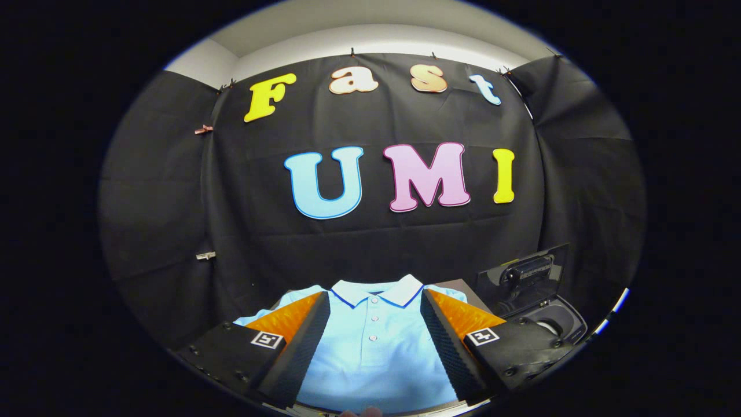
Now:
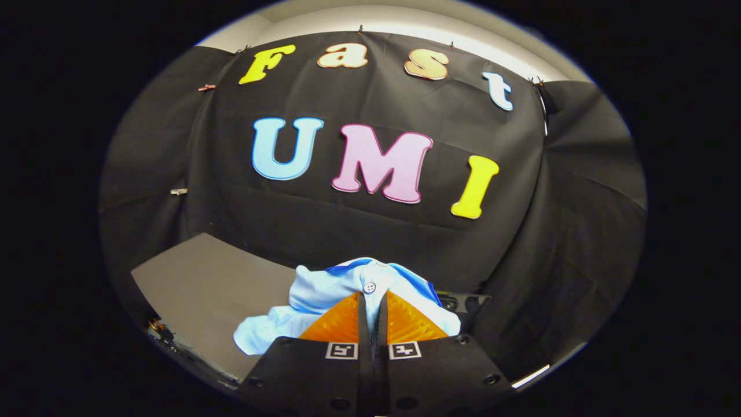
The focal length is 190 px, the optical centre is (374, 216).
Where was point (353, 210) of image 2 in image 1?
[415, 227]
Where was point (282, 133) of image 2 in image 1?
[321, 168]
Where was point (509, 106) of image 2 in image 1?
[498, 101]
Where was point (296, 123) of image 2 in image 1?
[334, 154]
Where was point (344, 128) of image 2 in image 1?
[386, 151]
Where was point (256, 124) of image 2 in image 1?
[287, 163]
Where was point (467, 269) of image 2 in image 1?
[523, 247]
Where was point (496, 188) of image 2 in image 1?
[517, 170]
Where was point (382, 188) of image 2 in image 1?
[437, 198]
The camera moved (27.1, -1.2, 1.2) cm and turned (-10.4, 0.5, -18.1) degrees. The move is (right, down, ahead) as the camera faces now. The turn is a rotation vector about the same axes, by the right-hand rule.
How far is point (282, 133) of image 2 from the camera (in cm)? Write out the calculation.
Match in image 1: (321, 168)
Lens distortion: too large to triangulate
Estimated depth ≈ 66.0 cm
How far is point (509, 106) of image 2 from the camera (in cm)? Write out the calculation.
Match in image 1: (498, 101)
Lens distortion: too large to triangulate
Estimated depth ≈ 58.3 cm
